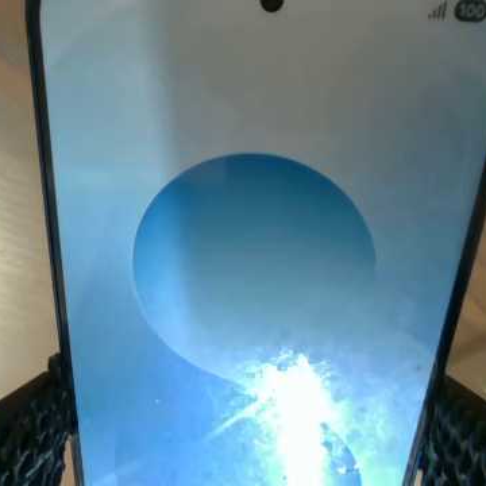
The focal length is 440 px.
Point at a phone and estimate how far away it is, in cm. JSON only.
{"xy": [273, 130], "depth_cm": 7.0}
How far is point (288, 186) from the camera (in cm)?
7.3
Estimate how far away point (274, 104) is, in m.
0.07
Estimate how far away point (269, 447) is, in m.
0.09
